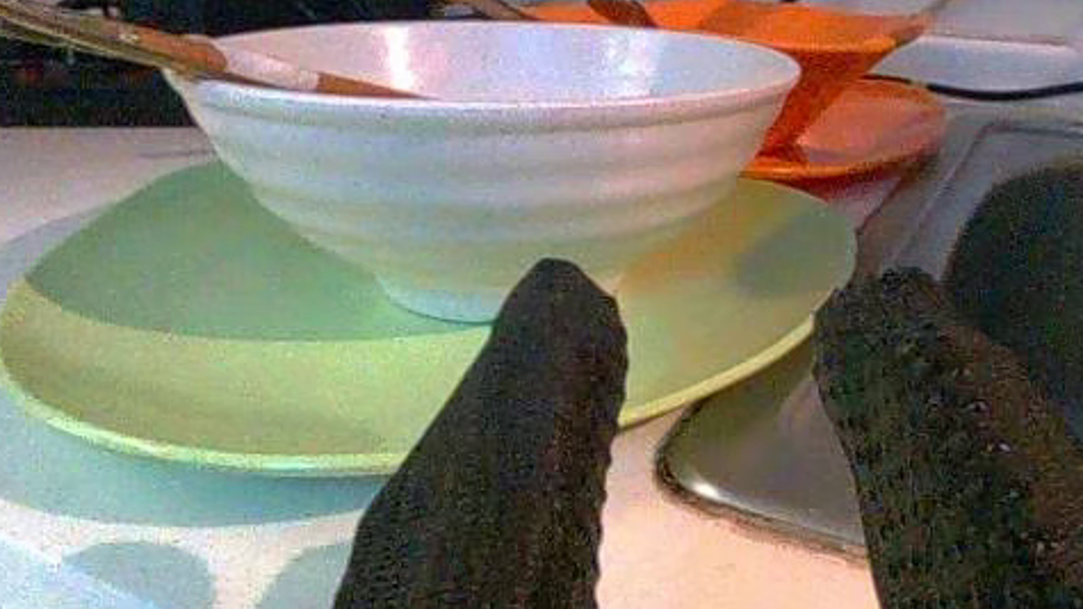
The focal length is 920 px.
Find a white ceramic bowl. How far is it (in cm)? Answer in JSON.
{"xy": [580, 144], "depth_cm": 18.7}
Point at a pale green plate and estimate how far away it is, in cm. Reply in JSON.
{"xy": [185, 331], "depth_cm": 21.8}
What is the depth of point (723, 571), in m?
0.163
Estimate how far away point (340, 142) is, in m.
0.183
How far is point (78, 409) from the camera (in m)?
0.180
